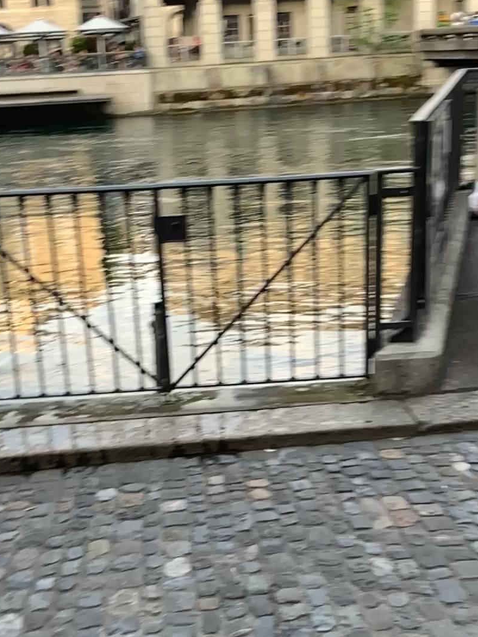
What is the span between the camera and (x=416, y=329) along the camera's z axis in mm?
4680

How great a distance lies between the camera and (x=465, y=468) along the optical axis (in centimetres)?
370

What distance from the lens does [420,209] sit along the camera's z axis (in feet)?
15.1

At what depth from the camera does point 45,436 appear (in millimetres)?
4178

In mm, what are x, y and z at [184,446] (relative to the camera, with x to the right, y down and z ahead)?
(-238, 553, 4103)

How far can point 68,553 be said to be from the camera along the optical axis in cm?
320

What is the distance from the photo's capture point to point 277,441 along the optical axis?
4.12m

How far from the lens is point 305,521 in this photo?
11.0 feet

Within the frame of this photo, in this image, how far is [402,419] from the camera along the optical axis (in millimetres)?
4214

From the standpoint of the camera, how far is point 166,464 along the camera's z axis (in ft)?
13.1
